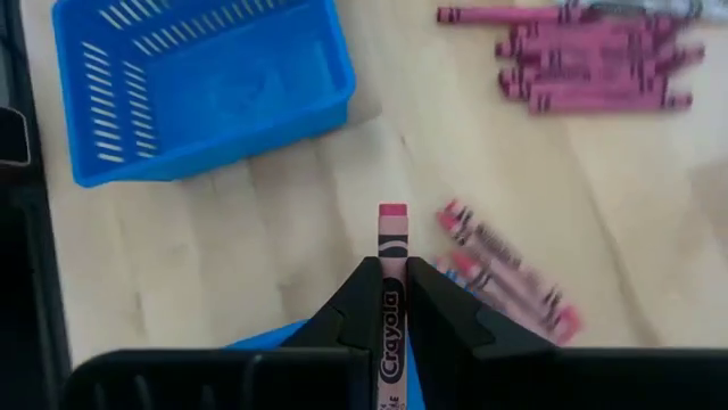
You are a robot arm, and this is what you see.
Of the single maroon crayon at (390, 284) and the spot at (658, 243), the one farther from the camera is the spot at (658, 243).
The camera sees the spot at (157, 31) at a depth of 23.0 centimetres.
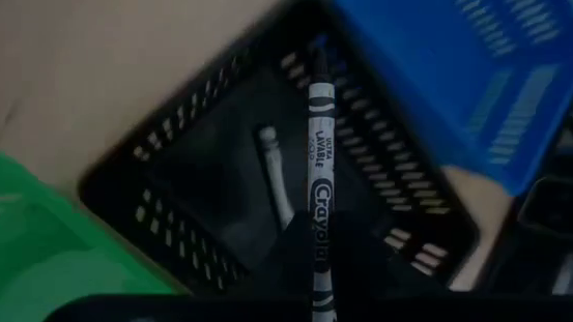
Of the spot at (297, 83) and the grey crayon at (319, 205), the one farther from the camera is the spot at (297, 83).
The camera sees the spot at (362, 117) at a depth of 16.4 centimetres.
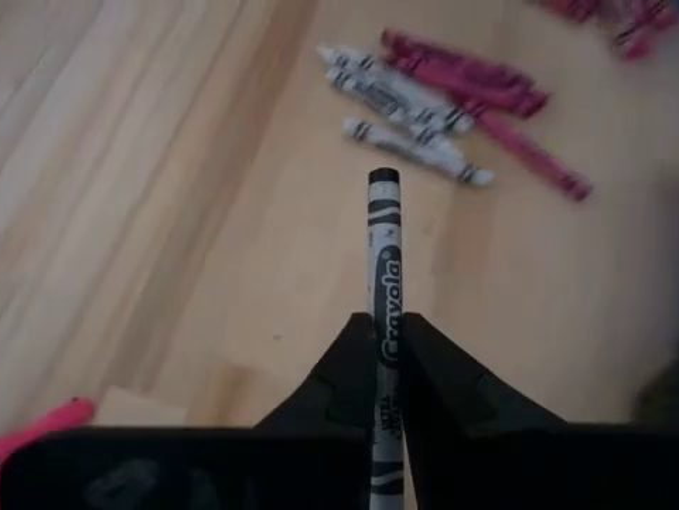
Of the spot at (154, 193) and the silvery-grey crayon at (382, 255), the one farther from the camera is the spot at (154, 193).
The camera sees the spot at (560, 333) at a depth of 20.6 centimetres.
